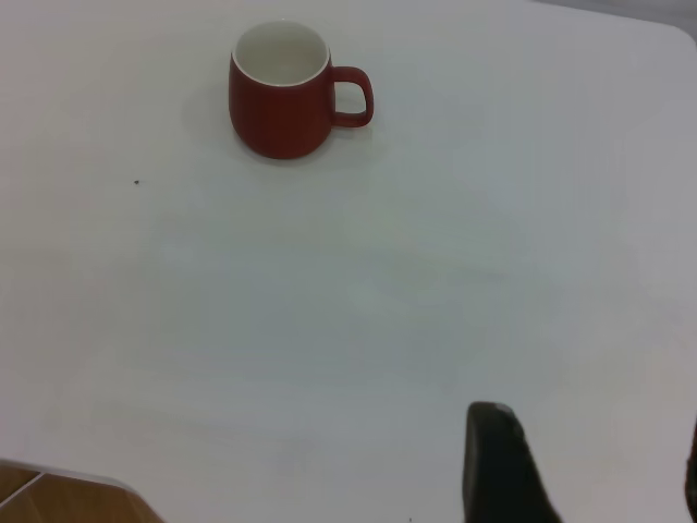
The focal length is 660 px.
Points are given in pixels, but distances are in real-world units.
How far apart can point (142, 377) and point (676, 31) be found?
581 mm

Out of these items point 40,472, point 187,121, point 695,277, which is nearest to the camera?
point 40,472

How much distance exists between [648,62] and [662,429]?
0.35 metres

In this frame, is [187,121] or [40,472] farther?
[187,121]

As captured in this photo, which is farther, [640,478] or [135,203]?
[135,203]

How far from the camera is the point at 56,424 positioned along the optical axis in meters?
0.43

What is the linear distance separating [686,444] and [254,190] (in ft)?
1.17

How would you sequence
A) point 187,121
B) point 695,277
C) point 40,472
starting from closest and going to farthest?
1. point 40,472
2. point 695,277
3. point 187,121

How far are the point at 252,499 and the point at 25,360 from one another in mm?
182

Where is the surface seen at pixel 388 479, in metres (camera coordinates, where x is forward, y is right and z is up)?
(0.418, 0.029, -0.134)

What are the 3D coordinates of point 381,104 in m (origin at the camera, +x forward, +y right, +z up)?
(0.582, 0.034, 0.143)

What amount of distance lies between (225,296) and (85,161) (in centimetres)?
17.3

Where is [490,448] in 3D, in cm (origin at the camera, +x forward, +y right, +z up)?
(10.5, 2.3, -2.9)

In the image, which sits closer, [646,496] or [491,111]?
[646,496]

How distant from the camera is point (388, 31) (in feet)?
2.06

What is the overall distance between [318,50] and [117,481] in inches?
13.51

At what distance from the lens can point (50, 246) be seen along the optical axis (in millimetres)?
497

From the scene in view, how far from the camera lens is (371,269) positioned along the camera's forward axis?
0.50 meters

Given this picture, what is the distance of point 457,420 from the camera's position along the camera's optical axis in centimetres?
44.0

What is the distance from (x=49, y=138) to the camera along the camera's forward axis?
549 millimetres

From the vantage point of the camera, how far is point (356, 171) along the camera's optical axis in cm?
54.3

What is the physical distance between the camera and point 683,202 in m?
0.54

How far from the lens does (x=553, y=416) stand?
44.3cm
